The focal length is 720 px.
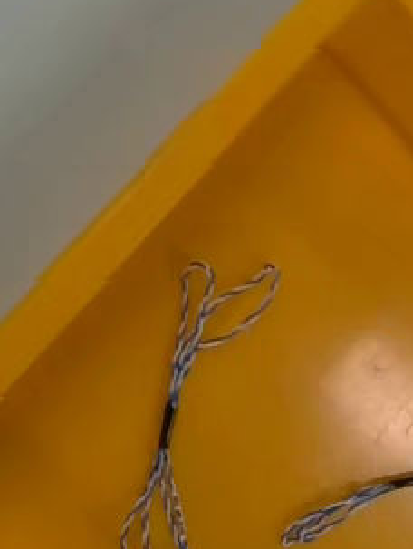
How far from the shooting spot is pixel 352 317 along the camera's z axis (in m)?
0.337

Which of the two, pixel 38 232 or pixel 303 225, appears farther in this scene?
pixel 303 225

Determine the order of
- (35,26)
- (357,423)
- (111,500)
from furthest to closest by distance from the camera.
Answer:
(357,423), (111,500), (35,26)

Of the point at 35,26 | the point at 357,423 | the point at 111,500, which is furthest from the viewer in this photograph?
the point at 357,423

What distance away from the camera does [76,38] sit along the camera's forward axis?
29.9cm

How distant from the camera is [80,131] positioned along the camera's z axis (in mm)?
303

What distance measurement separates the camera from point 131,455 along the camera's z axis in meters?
0.319

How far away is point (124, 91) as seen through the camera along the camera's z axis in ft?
1.003

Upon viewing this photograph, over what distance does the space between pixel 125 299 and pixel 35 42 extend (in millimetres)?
113

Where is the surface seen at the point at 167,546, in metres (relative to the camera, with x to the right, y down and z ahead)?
(-0.018, 0.125, 0.326)

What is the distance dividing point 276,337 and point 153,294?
6.1 centimetres

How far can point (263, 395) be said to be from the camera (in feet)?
1.084

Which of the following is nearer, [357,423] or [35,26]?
[35,26]

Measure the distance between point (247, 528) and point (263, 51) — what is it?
21.4 cm

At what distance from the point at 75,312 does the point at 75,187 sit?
7.9 centimetres

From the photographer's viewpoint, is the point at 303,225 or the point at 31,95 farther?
the point at 303,225

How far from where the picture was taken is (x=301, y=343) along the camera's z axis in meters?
0.332

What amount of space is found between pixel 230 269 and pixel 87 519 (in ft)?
0.421

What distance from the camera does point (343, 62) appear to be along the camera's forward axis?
0.324 m

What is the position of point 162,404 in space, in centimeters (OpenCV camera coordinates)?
(-2.0, 5.8, 32.0)

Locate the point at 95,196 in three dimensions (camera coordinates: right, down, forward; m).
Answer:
(-0.048, -0.033, 0.308)

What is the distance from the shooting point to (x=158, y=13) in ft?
1.003

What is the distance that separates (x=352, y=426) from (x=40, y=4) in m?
0.235
